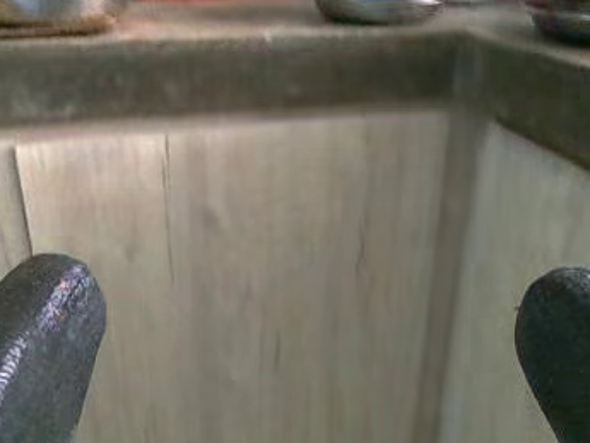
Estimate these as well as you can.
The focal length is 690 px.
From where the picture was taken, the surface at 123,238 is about 728 millimetres away.
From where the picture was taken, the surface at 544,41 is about 705 millimetres away.
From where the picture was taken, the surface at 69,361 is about 85 millimetres away.
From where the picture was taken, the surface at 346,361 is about 889 millimetres away.
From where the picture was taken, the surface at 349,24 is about 761 millimetres away.
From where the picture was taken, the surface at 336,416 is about 924 millimetres away.
